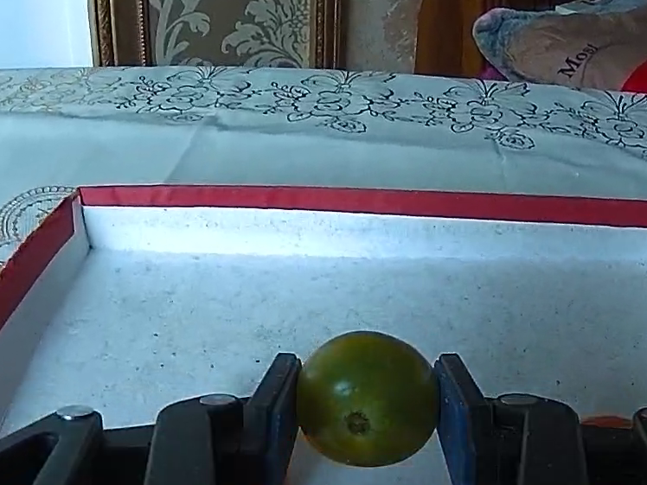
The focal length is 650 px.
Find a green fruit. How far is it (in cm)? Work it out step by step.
Position in the image: (366, 389)
Edges: (367, 331), (367, 466)
Apparent span = 466 - 331 = 135 px
Actual span ≈ 3.0 cm
Distance from the camera = focal length * actual span / apparent span = 650 * 3.0 / 135 = 14.4 cm
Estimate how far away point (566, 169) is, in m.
0.422
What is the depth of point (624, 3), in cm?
137.0
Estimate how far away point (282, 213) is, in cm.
30.3
